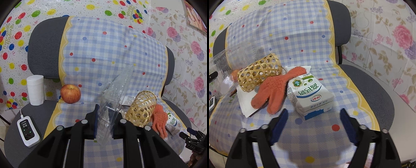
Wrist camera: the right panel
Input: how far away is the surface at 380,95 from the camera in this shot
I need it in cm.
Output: 18.7 centimeters
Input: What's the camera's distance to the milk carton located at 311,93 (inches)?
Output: 6.7 inches
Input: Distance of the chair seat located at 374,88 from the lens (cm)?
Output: 21.3 centimeters
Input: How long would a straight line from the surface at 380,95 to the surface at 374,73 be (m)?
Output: 0.257 meters
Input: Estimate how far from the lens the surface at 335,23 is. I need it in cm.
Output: 30.0 centimeters
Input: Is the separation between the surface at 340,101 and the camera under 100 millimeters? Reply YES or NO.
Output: NO
